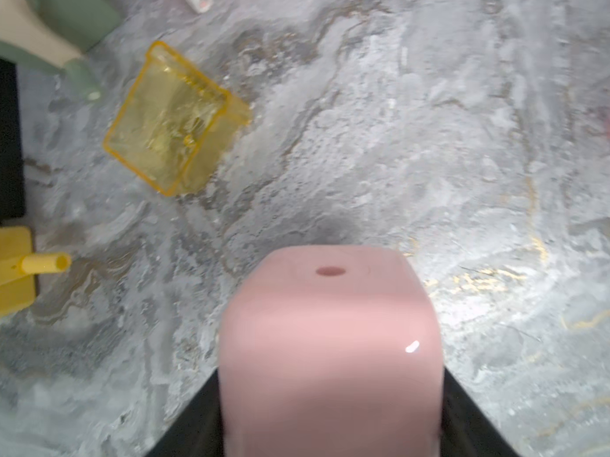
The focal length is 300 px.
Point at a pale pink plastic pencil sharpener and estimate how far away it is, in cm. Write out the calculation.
Location: (332, 370)
Edge pixels: (219, 364), (443, 364)
Apparent size = 443 - 219 = 224 px
Physical size: about 5.0 cm
Depth = focal length * physical size / apparent size = 300 * 5.0 / 224 = 6.7 cm
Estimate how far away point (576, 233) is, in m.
0.17
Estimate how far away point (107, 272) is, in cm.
18.4
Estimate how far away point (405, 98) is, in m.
0.17
